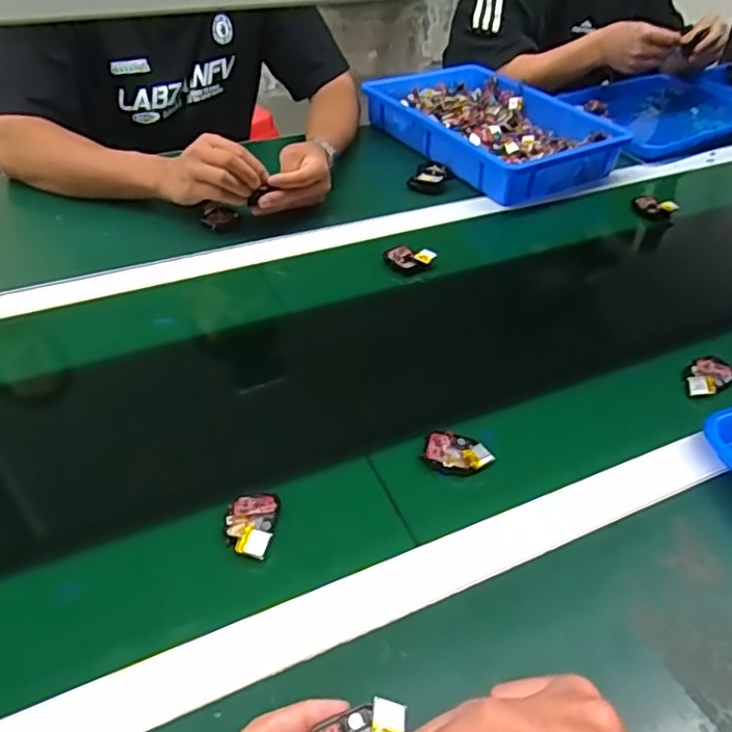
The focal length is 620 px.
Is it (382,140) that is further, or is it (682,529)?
(382,140)

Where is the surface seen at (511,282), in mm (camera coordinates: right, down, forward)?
(351, -202, 1496)

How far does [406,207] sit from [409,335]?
59.3cm

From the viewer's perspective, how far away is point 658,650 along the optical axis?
0.411m

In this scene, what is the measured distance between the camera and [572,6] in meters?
1.187

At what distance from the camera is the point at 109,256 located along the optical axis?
0.748 meters

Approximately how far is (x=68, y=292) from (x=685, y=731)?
2.254ft

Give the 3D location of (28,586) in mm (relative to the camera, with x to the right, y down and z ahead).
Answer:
(-228, 149, 417)

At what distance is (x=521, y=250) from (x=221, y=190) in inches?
16.52

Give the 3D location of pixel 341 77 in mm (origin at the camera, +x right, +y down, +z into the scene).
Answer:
(-38, -454, 974)

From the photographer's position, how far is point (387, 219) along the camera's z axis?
830 mm

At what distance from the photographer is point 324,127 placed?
922 mm

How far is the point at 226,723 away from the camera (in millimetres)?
366

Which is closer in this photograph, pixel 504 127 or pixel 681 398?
pixel 681 398

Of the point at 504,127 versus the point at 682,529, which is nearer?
the point at 682,529

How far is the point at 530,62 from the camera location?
3.667ft

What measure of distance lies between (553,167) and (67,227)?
0.632 m

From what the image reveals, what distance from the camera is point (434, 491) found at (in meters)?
0.504

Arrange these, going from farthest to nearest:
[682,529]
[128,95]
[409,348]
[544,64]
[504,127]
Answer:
1. [409,348]
2. [544,64]
3. [504,127]
4. [128,95]
5. [682,529]

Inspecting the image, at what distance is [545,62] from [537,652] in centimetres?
102.8

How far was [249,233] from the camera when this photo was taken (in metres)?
0.780

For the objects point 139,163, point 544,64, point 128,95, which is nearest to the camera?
point 139,163
